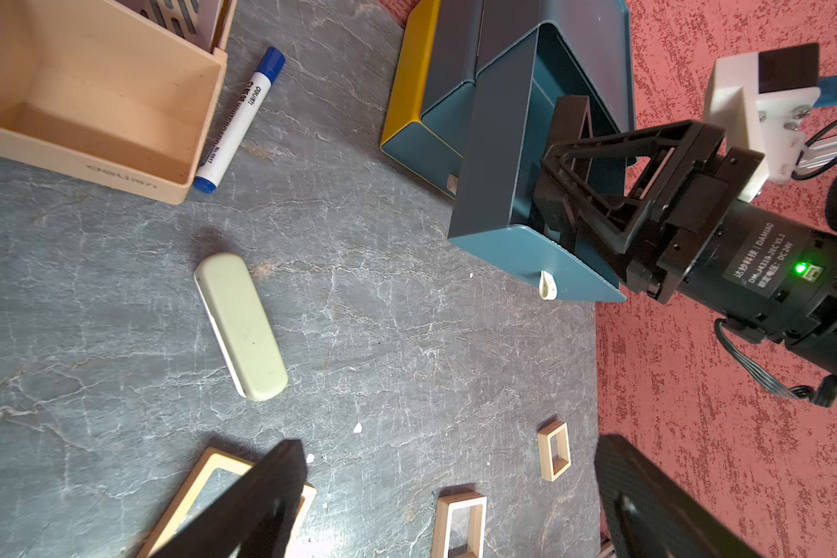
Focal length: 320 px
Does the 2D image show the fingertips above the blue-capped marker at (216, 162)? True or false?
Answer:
False.
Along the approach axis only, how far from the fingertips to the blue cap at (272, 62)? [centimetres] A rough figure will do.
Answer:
28 cm.
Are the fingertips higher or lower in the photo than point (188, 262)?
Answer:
Lower.
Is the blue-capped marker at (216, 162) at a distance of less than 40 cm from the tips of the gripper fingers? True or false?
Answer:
True.
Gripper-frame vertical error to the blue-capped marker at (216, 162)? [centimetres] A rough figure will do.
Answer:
Up: 5 cm.
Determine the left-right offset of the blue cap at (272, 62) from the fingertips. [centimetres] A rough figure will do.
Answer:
Left: 16 cm.
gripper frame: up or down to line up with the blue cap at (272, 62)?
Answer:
Up.
